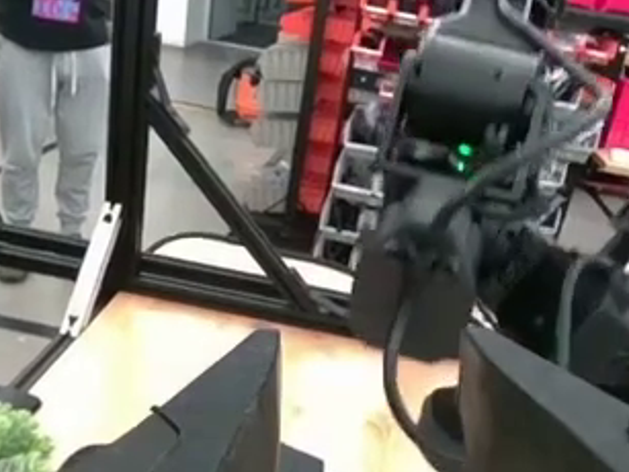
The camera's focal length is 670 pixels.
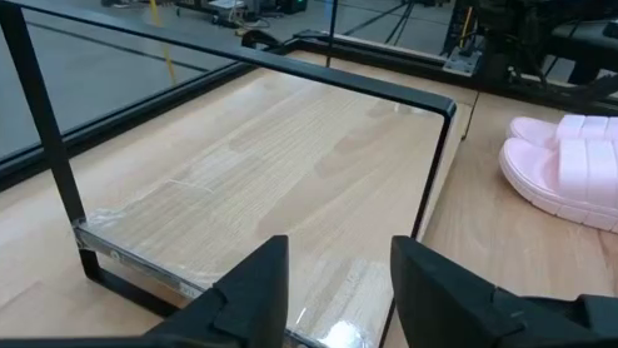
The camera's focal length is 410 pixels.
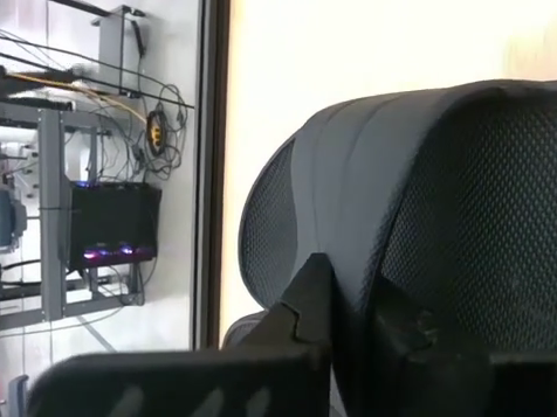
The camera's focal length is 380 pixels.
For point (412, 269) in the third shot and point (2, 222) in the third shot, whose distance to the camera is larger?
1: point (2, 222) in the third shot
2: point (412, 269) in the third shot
1: point (2, 222) in the third shot
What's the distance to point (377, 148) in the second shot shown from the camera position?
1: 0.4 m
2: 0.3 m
1: 0.4 m
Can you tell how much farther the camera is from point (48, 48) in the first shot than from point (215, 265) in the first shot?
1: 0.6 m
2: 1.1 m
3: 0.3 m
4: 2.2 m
2: 1.1 m
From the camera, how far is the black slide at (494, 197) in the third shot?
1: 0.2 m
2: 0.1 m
2: 0.1 m
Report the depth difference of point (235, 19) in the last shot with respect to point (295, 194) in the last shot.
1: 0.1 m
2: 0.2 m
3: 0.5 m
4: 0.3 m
2: 0.2 m
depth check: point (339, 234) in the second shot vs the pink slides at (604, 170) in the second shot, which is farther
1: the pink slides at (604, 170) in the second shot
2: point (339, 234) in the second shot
1: the pink slides at (604, 170) in the second shot
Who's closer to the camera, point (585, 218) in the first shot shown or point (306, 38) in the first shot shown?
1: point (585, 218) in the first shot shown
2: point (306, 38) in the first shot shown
2: point (306, 38) in the first shot shown
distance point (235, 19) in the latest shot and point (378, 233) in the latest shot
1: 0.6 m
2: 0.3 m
2: 0.3 m
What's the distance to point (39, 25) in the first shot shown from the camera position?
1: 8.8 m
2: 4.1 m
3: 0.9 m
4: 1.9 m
4: 1.9 m
